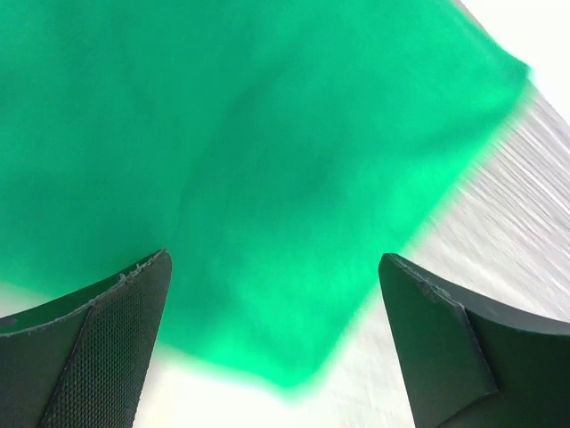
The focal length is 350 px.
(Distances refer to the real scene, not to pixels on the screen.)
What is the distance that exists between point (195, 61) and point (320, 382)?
0.664 ft

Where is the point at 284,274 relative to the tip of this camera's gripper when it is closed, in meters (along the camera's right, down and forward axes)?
(0.003, 0.015, 0.051)

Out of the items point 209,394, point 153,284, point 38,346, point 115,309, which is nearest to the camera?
point 38,346

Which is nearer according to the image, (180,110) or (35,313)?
(35,313)

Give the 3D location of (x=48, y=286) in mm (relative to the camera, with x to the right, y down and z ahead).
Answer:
(-118, 35, 171)

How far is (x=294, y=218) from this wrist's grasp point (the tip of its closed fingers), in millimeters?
48

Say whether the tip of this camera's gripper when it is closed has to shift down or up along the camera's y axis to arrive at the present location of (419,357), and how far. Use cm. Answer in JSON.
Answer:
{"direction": "down", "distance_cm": 2.6}

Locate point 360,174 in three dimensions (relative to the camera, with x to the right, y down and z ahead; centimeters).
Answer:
(4.2, -2.3, 19.7)

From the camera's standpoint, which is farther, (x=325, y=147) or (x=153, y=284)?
(x=325, y=147)

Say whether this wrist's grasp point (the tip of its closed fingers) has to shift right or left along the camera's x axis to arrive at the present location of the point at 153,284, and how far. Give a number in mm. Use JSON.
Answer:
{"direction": "left", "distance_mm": 45}

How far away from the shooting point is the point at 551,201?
0.788 ft

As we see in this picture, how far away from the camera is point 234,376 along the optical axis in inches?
8.29

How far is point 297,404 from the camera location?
0.228 metres

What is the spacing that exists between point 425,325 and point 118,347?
9.0 centimetres

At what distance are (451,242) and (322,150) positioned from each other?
10.9cm

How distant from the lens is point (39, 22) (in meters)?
0.145

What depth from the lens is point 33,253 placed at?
0.165m

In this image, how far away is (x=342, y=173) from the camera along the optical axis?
195 mm

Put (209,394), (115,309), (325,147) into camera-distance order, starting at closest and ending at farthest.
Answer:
(115,309)
(325,147)
(209,394)

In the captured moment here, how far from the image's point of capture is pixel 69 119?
156 mm

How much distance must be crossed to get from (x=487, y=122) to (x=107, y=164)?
0.706 ft

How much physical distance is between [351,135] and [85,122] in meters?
0.131

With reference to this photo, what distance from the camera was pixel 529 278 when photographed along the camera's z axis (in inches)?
9.94

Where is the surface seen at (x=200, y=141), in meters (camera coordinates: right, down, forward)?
(-0.042, -0.037, 0.172)

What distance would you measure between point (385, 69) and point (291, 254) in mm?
113

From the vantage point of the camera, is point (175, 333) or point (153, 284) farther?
point (175, 333)

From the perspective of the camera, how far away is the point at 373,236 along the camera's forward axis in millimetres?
210
